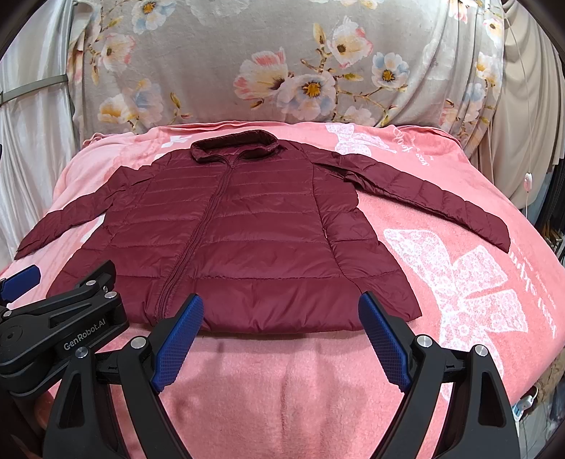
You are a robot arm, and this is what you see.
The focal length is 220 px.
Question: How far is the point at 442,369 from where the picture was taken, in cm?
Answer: The depth is 5.0 cm.

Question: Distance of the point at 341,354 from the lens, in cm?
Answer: I'd estimate 18.5 cm.

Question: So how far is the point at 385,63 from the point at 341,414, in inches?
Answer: It's about 36.8 in.

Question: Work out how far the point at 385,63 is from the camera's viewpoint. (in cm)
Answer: I'd say 57.8 cm.

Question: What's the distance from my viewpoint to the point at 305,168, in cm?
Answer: About 47.7 cm.

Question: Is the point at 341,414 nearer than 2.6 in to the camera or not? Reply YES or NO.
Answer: NO.

